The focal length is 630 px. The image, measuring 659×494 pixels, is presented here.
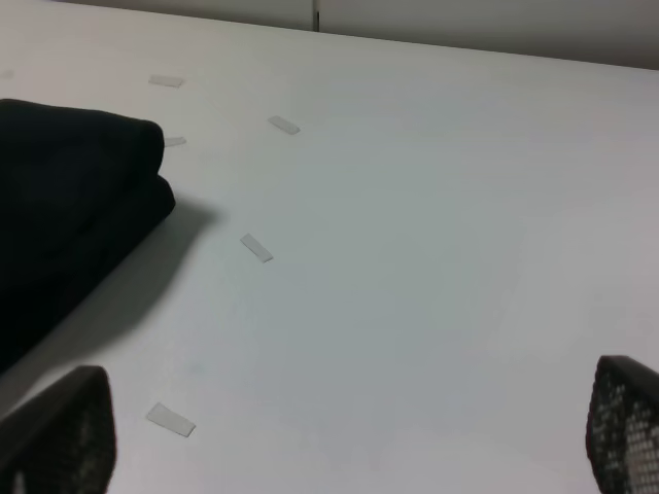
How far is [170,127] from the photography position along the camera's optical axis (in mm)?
571

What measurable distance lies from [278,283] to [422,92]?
0.274 meters

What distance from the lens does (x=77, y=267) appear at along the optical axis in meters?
0.407

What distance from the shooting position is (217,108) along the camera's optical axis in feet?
1.942

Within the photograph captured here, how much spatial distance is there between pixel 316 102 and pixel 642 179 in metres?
0.298

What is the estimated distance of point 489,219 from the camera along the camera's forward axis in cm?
50.8

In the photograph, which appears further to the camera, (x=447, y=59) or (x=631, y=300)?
(x=447, y=59)

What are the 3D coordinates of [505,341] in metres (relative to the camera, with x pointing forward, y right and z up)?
(0.431, 0.119, -0.064)

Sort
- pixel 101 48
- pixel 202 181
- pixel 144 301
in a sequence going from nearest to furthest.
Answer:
1. pixel 144 301
2. pixel 202 181
3. pixel 101 48

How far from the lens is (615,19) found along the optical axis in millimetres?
647

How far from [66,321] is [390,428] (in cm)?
22.9

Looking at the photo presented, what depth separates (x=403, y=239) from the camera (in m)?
0.490

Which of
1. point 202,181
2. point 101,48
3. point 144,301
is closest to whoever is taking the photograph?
point 144,301

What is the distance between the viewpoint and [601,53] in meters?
0.677

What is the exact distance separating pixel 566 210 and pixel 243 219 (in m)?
0.264

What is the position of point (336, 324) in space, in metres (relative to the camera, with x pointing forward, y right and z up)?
(0.436, 0.003, -0.054)

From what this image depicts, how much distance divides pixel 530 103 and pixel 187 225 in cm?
35.1

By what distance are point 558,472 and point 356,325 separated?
0.153 m

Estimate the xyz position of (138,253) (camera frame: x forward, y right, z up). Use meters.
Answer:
(0.469, -0.144, -0.005)

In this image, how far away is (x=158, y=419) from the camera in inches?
15.08

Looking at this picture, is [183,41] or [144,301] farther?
[183,41]

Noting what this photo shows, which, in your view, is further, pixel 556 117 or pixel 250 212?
pixel 556 117

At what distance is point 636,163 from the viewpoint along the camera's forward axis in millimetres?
558
